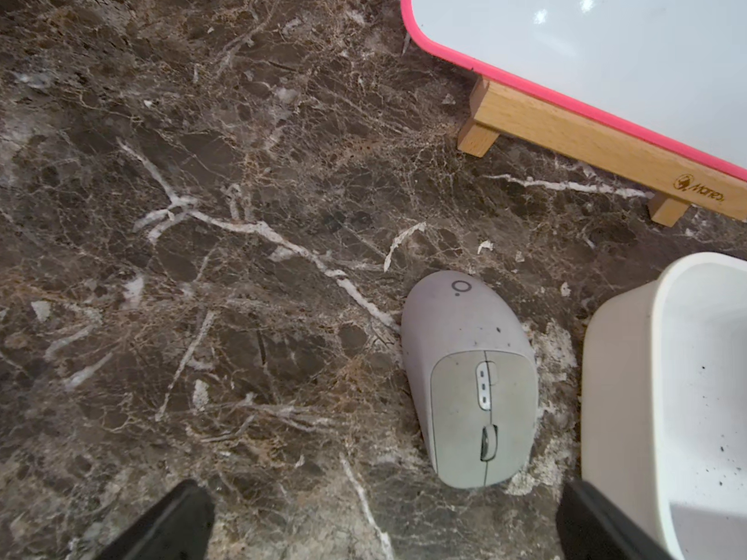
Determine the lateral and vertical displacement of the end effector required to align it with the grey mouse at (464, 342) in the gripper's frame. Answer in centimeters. right: 4.0 / down: 2.5
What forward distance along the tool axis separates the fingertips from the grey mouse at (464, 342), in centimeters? 9.6
